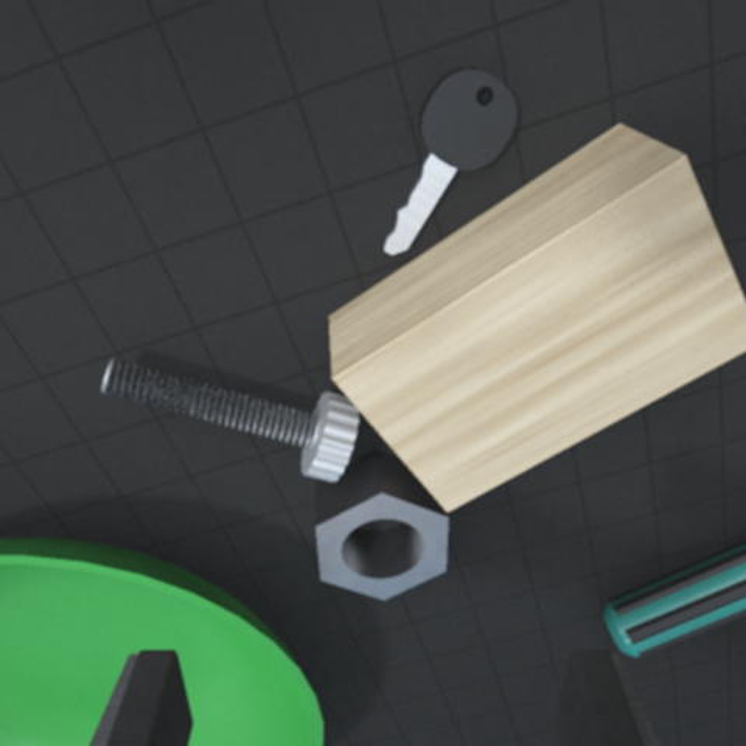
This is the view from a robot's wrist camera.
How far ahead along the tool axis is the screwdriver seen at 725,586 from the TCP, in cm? About 8.8 centimetres, forward only.
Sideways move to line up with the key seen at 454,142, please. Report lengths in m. Something like 0.019 metres right.
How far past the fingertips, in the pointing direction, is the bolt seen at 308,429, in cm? Roughly 7.8 centimetres ahead of the tips.
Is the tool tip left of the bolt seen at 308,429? no
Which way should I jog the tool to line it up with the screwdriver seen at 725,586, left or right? Hmm, right.
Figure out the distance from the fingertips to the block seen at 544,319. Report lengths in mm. Approximately 82 millimetres.
